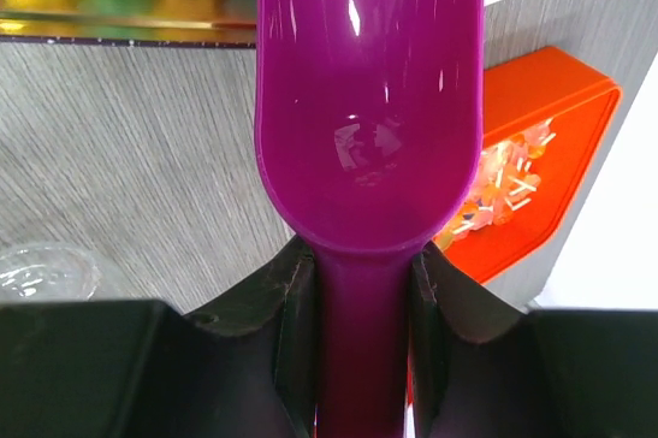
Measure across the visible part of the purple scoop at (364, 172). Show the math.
Real size ≈ 5.1 cm
Edge pixels: (260, 172), (474, 172)
Apparent size = 474 − 260 = 214 px
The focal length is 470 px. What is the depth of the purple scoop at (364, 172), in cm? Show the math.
Depth = focal length × real size ÷ apparent size = 470 × 5.1 ÷ 214 = 11.2 cm
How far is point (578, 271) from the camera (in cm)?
72.1
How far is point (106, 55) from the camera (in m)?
0.178
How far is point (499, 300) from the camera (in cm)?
8.3
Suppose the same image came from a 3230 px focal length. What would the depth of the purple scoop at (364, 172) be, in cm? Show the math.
Depth = focal length × real size ÷ apparent size = 3230 × 5.1 ÷ 214 = 77.0 cm
